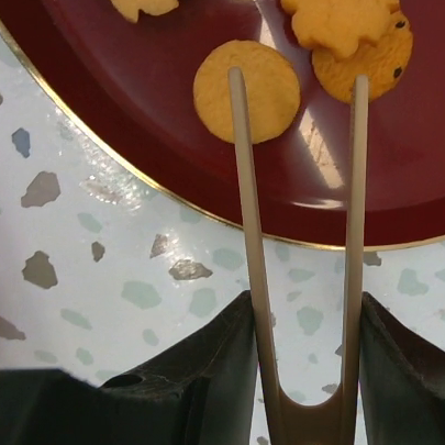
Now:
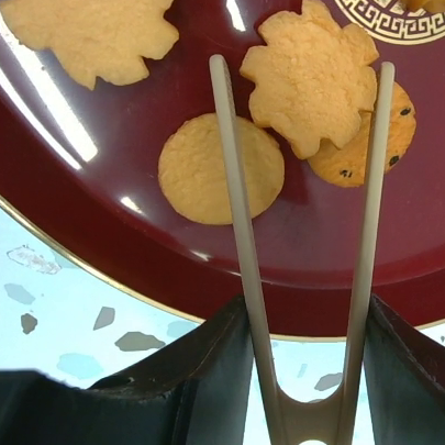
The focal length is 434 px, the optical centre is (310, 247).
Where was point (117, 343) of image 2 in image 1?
[170, 271]
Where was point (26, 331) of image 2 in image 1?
[96, 258]
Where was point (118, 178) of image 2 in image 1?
[162, 107]
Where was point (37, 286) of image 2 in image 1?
[103, 215]
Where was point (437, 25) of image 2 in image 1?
out of view
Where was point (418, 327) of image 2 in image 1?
[442, 237]
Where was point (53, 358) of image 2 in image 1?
[118, 286]
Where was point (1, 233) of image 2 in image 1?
[74, 166]
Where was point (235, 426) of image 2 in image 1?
on the gripper
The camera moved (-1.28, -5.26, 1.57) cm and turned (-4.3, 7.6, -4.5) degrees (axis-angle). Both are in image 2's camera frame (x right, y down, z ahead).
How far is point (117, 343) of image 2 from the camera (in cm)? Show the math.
In image 1: (170, 271)
Lens distortion: small
Without the rotation = (170, 271) rotated by (4.3, -7.6, 4.5) degrees = (103, 225)
Parallax in y = 225 - 343 = -118 px
Pixels from centre = 225 - 247 = -22 px
Depth = (focal length · move down - pixels from centre · move ahead) / parallax = (434 · (-5.26) - (-22) · 1.57) / (-118) = (-2282.84 - (-34.54)) / (-118) = -2248.3 / (-118) = 19.1 cm
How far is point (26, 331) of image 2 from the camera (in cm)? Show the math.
In image 1: (96, 258)
Lens distortion: small
Without the rotation = (96, 258) rotated by (4.3, -7.6, 4.5) degrees = (19, 204)
Parallax in y = 204 - 331 = -127 px
Pixels from centre = 204 - 247 = -43 px
Depth = (focal length · move down - pixels from centre · move ahead) / parallax = (434 · (-5.26) - (-43) · 1.57) / (-127) = (-2282.84 - (-67.51)) / (-127) = -2215.33 / (-127) = 17.4 cm
